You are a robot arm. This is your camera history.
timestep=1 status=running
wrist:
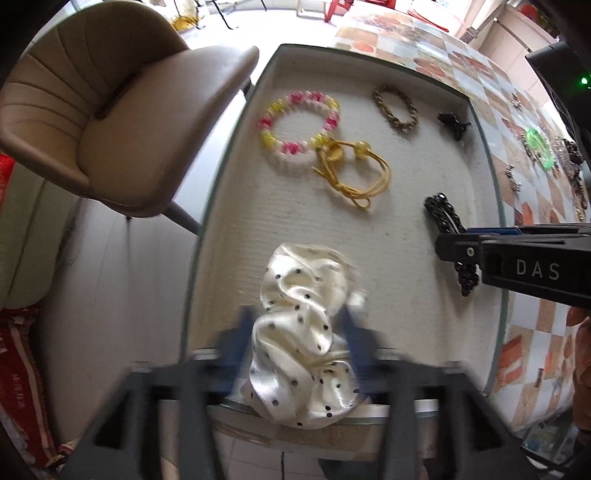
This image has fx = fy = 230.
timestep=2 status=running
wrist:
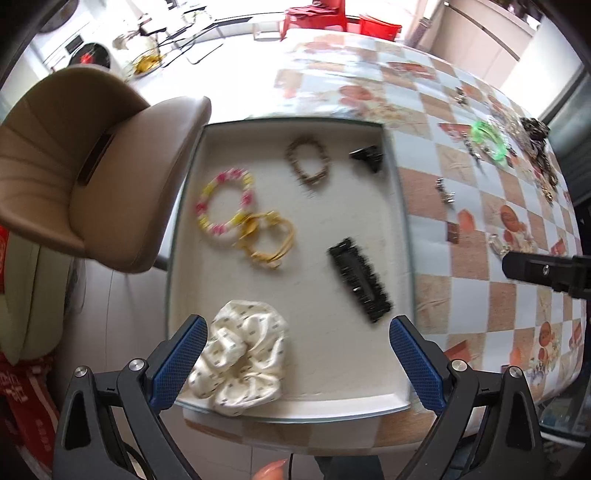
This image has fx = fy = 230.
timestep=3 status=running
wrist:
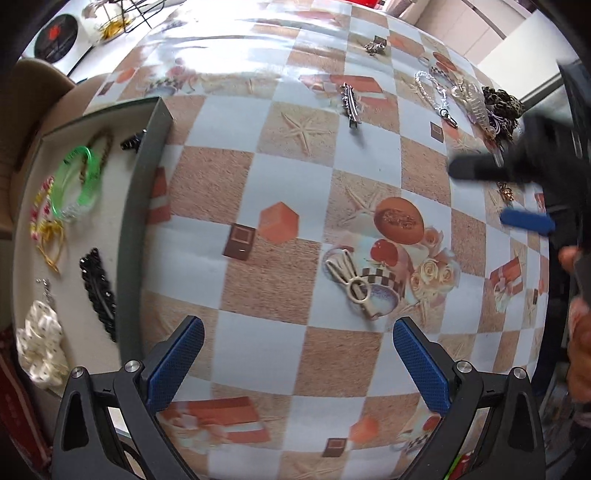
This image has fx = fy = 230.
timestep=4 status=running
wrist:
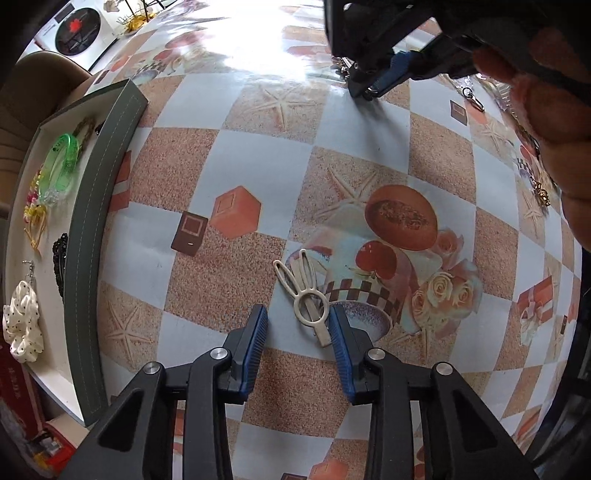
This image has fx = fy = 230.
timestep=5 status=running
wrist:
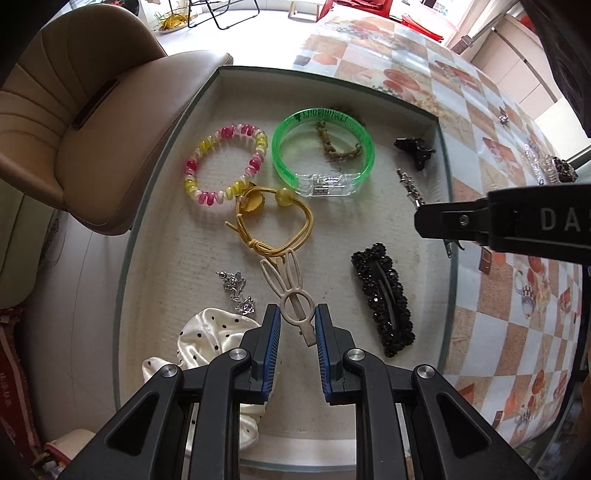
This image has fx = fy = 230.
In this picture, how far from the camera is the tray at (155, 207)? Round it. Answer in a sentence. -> The camera is separated from the tray at (155, 207) by 5 inches.
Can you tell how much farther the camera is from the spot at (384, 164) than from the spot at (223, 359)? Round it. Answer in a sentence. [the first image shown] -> From the camera, the spot at (384, 164) is more distant than the spot at (223, 359) by 3 inches.
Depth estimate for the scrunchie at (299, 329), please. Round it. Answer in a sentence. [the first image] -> In camera coordinates, the scrunchie at (299, 329) has a depth of 4 inches.
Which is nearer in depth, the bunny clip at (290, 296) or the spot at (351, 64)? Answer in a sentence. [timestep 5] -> Depth-wise, of the bunny clip at (290, 296) and the spot at (351, 64), the nearer is the bunny clip at (290, 296).
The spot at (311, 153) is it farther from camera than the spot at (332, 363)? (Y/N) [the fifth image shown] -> Y.
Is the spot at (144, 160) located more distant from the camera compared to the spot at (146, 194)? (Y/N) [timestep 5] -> Y.
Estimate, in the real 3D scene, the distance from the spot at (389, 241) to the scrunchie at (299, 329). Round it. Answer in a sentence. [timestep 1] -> A straight line from the spot at (389, 241) to the scrunchie at (299, 329) would be 4 inches long.
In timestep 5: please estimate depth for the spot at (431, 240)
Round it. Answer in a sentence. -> The photo places the spot at (431, 240) at a depth of 6 inches.
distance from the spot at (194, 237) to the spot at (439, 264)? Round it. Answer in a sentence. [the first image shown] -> Taking depth into account, the spot at (194, 237) and the spot at (439, 264) are 30 inches apart.
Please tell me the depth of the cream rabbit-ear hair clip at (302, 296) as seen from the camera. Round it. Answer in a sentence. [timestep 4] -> Measured from the camera, the cream rabbit-ear hair clip at (302, 296) is 5 inches away.
